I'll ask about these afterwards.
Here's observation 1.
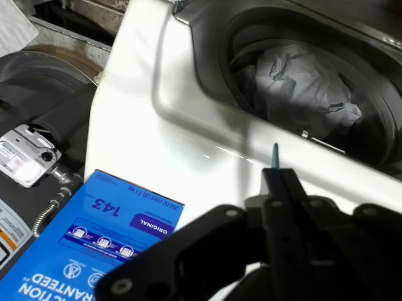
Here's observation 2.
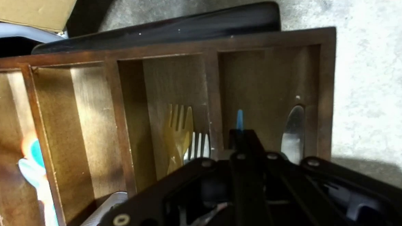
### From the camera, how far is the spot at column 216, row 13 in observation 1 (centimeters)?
Close to 61 cm.

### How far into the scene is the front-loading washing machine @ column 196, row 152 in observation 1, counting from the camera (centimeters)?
Looks like 46 cm.

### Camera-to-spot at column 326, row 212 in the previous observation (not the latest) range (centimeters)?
12 cm.

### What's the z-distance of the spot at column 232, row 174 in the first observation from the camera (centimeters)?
It's 46 cm away.

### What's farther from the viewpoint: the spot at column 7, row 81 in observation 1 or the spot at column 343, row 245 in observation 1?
The spot at column 7, row 81 in observation 1 is the more distant one.

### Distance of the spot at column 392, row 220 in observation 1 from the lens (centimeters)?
Somewhere near 11 cm.

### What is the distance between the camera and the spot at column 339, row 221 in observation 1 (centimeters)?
It's 11 cm away.

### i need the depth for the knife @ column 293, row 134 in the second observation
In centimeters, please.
About 20 cm from the camera.

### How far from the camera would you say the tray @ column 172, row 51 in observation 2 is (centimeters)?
The depth is 18 cm.

